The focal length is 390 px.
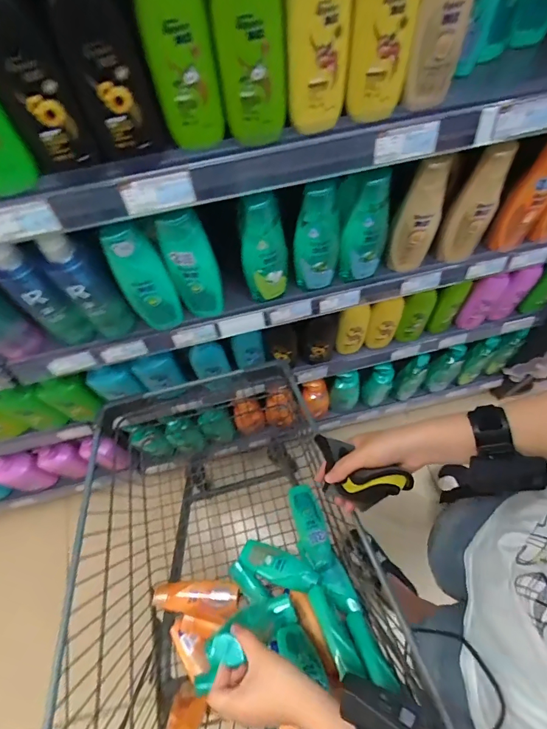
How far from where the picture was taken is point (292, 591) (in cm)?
76.1

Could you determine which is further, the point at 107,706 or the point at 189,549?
the point at 189,549

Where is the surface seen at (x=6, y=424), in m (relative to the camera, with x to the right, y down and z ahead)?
(-0.594, 0.134, 0.877)

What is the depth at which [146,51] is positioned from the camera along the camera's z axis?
13.41 inches

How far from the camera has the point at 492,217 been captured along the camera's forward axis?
2.139ft

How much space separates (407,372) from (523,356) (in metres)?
0.39

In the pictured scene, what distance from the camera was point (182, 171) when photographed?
424mm

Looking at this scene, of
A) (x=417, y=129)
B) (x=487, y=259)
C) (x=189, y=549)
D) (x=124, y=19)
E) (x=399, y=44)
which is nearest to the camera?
(x=124, y=19)

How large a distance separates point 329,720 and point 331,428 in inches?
38.38

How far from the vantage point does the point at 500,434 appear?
0.41m

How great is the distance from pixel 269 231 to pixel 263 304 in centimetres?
15.9

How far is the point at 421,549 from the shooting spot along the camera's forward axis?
1.29 m

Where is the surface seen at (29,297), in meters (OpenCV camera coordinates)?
(-0.345, -0.095, 0.556)

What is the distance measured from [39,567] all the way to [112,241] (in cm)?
112.4

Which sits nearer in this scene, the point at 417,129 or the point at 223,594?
the point at 417,129

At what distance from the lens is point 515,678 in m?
0.35

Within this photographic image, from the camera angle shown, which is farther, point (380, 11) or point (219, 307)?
point (219, 307)

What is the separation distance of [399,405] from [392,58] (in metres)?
1.08

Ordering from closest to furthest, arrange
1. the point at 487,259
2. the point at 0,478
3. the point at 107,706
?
the point at 107,706 < the point at 487,259 < the point at 0,478

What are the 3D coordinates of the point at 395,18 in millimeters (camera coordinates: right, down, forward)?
(113, -318, 352)

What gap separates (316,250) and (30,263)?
406 mm

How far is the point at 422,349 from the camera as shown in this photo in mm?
1038

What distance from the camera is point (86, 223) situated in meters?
0.45
